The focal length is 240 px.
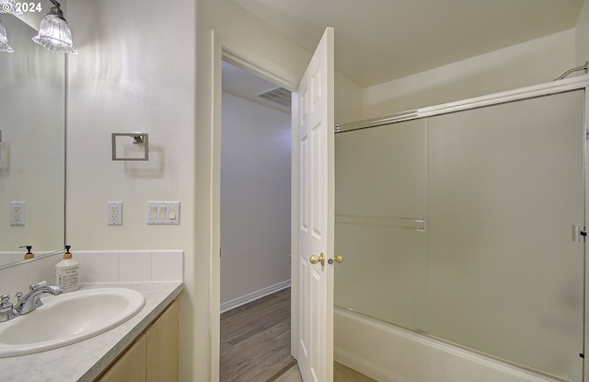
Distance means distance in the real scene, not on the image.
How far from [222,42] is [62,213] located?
1.18 meters

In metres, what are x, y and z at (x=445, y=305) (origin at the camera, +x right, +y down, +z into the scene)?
(1.01, 0.76, 1.61)

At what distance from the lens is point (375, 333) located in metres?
1.73

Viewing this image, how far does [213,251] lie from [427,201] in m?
1.46

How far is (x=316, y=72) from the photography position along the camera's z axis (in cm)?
137

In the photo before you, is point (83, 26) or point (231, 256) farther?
point (231, 256)

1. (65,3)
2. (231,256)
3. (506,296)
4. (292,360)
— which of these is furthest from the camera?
(231,256)

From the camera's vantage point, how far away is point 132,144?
118cm

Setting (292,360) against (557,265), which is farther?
(292,360)

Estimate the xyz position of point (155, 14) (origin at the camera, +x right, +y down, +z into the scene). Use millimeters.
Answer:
(-703, -897, 1218)

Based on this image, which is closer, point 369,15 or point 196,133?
point 196,133

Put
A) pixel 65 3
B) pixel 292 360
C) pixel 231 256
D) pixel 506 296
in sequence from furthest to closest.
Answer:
pixel 231 256 > pixel 292 360 > pixel 506 296 > pixel 65 3

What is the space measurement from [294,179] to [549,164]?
1.50 metres

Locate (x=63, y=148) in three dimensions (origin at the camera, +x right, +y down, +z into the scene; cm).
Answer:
(-112, -20, 116)

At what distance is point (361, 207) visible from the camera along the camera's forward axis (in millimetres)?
1989

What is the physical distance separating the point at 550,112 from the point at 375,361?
188cm

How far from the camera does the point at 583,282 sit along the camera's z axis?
1.21 m

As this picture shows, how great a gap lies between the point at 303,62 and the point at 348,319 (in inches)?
79.7

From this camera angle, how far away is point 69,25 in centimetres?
118

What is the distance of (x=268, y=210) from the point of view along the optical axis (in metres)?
3.05

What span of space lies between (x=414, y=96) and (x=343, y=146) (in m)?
0.87

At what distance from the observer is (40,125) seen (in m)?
1.08

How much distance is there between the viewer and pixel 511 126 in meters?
1.42
